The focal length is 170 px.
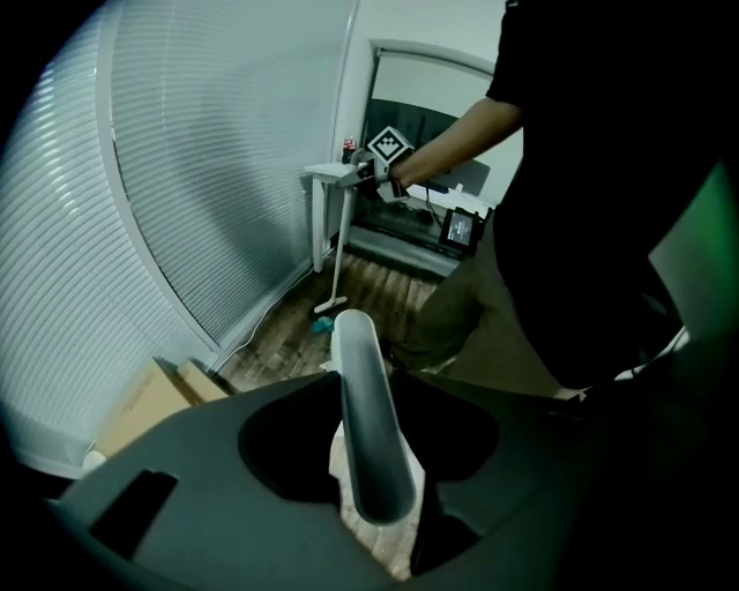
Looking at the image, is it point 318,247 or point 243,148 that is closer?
point 243,148

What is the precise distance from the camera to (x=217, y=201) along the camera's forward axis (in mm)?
482

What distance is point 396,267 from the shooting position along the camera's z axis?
61.16 inches

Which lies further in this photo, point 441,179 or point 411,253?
point 411,253

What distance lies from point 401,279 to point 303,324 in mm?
861

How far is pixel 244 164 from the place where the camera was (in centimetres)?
50.8

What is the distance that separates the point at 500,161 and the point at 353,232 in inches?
57.32

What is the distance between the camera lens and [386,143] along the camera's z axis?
1.005ft

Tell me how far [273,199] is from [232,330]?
28.70 inches

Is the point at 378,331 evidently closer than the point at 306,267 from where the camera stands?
Yes

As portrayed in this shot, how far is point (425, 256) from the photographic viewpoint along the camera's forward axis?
5.531ft

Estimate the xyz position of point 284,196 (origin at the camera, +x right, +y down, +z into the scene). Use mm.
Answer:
(-448, -511, 815)

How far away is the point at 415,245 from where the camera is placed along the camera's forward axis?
1792mm

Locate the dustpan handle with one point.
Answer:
(371,414)

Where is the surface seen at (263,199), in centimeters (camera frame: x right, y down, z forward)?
(-49.4, -44.0, 69.6)

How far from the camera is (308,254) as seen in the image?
132.1 centimetres

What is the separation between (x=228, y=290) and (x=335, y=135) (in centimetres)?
114.7

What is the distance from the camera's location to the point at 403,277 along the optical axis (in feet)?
4.822
